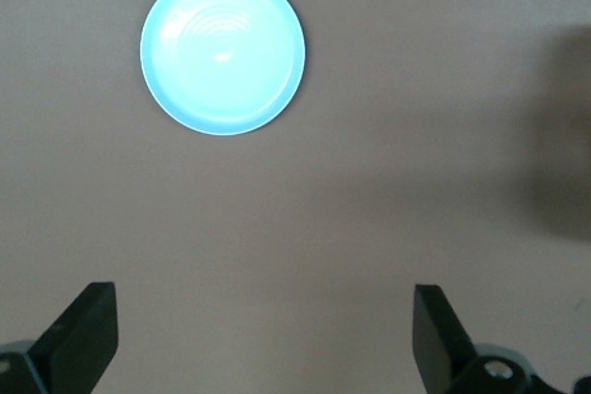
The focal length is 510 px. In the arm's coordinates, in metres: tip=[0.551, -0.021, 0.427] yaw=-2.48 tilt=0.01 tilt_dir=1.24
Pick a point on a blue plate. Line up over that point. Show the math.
Blue plate: at (221, 48)
Going straight down, the gripper lands at: (290, 142)
Offset right in the image: about -0.075 m
Offset up in the image: about 0.110 m
Image right, in the arm's axes = (cos(yaw), sin(yaw)) = (cos(-2.48), sin(-2.48)) = (-0.789, -0.614)
Image up, in the arm's axes = (-sin(yaw), cos(yaw)) = (0.614, -0.789)
Move = offset right * image right + offset up * image up = -0.075 * (-0.789, -0.614) + 0.110 * (0.614, -0.789) = (0.127, -0.041) m
Goal = tip + move = (0.551, -0.021) + (0.127, -0.041) = (0.678, -0.062) m
Distance to move = sqrt(0.127^2 + (-0.041)^2) = 0.133 m
Lined up before moving (within 0.02 m)? 0.133 >= 0.02, so no
